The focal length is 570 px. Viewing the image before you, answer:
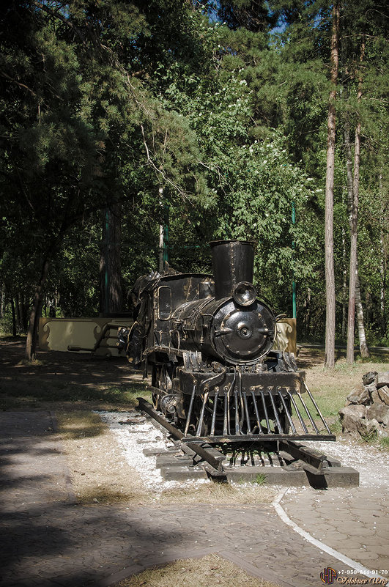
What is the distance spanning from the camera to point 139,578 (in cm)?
376

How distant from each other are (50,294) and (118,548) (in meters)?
30.7

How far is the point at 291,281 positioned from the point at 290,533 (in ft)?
44.8

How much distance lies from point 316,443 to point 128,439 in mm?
2685

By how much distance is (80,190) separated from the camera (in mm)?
16359

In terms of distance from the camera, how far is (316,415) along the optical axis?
10047 millimetres

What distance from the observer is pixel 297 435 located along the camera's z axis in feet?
21.1

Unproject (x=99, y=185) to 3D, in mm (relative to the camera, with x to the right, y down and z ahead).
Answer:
(-2355, -2683, 14141)

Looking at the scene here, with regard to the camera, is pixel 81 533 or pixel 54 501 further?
pixel 54 501

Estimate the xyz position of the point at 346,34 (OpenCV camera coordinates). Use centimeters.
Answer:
(449, -768, 1681)

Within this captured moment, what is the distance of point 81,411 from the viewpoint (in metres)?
10.4

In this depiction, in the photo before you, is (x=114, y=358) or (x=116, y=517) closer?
(x=116, y=517)

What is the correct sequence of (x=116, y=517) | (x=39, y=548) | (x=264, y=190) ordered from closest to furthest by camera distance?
(x=39, y=548)
(x=116, y=517)
(x=264, y=190)

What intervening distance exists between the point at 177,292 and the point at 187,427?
3573mm

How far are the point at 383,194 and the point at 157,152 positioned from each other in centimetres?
1192

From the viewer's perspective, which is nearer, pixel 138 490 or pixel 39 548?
pixel 39 548

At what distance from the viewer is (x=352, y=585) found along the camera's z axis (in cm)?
368

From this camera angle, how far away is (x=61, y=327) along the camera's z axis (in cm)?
2211

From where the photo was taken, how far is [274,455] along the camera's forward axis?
23.2 ft

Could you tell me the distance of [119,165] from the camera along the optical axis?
15.4 meters

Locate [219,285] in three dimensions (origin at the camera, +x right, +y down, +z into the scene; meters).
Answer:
(0.34, -0.11, 7.78)

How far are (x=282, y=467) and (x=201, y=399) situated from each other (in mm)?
1388

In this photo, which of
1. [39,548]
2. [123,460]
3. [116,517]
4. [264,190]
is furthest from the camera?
[264,190]
